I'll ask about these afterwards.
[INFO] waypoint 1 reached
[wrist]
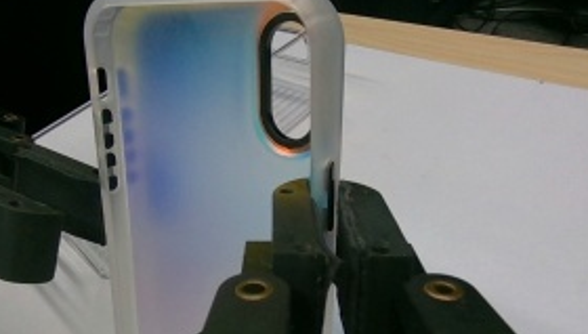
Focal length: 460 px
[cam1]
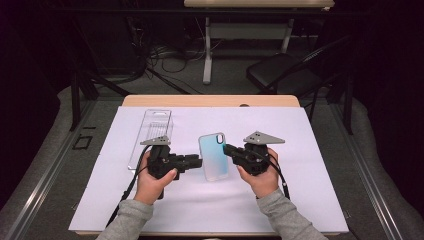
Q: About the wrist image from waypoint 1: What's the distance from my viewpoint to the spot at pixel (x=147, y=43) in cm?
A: 11
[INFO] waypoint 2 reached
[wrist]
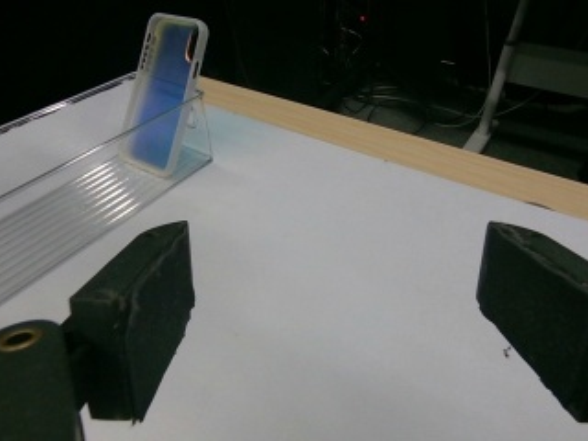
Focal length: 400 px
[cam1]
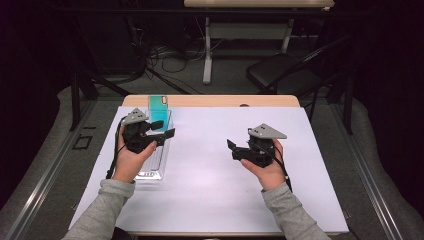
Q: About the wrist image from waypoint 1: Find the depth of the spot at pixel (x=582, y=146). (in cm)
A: 32
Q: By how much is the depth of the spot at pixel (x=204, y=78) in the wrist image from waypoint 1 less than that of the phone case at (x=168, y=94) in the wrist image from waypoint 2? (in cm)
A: 27
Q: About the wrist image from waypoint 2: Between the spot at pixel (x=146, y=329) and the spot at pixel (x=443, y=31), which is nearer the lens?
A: spot at pixel (x=146, y=329)
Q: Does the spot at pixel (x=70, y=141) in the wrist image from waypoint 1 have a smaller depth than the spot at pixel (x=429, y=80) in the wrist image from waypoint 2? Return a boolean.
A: true
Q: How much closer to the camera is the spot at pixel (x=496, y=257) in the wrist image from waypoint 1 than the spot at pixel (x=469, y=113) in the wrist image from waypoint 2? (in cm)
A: 152
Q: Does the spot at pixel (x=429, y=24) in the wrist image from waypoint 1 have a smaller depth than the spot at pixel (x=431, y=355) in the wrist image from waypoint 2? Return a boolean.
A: false
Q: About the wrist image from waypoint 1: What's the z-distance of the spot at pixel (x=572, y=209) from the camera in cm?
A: 28
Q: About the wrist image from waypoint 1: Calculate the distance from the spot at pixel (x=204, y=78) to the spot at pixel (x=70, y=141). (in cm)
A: 40
